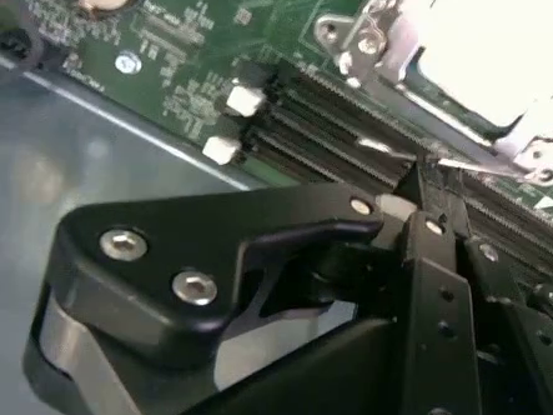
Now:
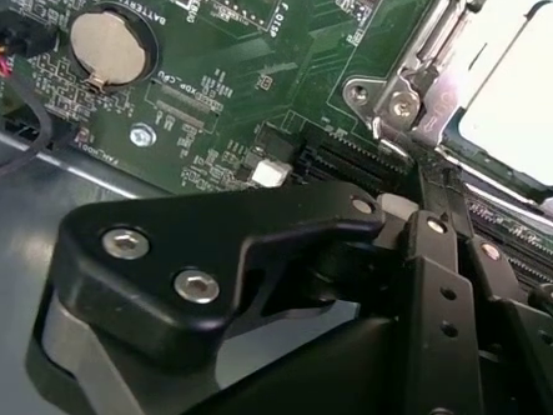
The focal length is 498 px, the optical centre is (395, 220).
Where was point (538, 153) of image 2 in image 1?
[491, 93]
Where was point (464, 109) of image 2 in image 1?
[424, 47]
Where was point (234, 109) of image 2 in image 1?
[214, 41]
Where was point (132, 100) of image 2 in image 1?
[120, 28]
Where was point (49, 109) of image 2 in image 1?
[40, 34]
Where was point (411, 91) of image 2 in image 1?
[376, 29]
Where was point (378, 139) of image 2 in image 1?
[346, 75]
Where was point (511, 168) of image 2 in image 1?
[466, 109]
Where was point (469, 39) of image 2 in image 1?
out of view
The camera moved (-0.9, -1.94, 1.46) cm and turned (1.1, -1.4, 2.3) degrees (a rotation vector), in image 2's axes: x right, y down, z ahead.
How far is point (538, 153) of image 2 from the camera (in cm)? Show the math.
In image 1: (491, 93)
Lens distortion: small
Corrected for the turn = (491, 93) rotated by (-1.1, 1.4, -2.3) degrees = (498, 99)
Disparity in y = 99 - 153 = -54 px
Pixels from centre = 99 - 220 = -121 px
Depth = (focal length × move down - pixels from centre × move ahead) / disparity = (498 × (-1.94) - (-121) × 1.46) / (-54) = (-966.12 - (-176.66)) / (-54) = -789.46 / (-54) = 14.6 cm
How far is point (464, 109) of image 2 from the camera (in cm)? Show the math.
In image 1: (424, 47)
Lens distortion: small
Corrected for the turn = (424, 47) rotated by (-1.1, 1.4, -2.3) degrees = (429, 56)
Disparity in y = 56 - 109 = -53 px
Pixels from centre = 56 - 220 = -164 px
Depth = (focal length × move down - pixels from centre × move ahead) / disparity = (498 × (-1.94) - (-164) × 1.46) / (-53) = (-966.12 - (-239.44)) / (-53) = -726.68 / (-53) = 13.7 cm
